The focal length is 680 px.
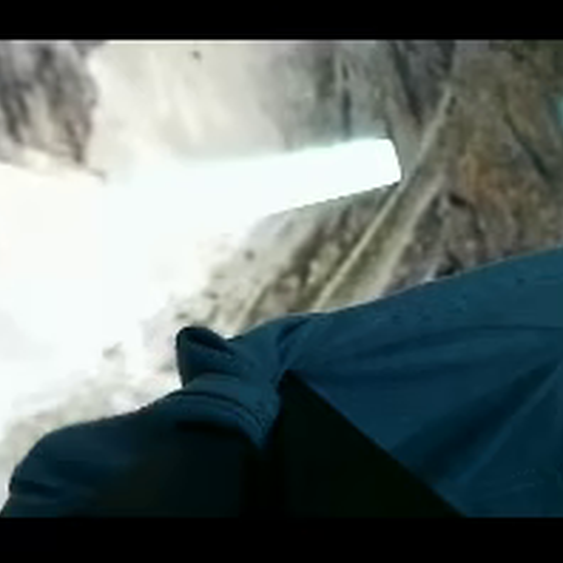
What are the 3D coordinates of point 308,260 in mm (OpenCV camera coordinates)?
(13, -11, 338)

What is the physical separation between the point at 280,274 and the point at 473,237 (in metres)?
0.114

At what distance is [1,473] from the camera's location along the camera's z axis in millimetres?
283

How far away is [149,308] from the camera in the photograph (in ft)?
1.014

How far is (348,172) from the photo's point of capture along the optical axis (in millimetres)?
349

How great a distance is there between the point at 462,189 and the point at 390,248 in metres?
0.056

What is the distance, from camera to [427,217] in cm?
36.3

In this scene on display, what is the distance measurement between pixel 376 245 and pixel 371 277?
0.017 metres

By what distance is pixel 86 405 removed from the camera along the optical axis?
11.67 inches

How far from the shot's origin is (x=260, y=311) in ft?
1.072

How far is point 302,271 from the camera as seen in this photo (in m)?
0.336

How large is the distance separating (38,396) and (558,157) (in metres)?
0.308

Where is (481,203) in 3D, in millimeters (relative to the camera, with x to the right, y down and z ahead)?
(109, -43, 376)

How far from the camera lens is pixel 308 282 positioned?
337 millimetres

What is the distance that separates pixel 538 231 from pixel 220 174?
186mm

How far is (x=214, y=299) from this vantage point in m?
0.320

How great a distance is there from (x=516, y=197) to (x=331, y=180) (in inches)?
4.42

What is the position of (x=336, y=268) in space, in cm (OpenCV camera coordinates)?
(2.8, -0.6, 34.3)
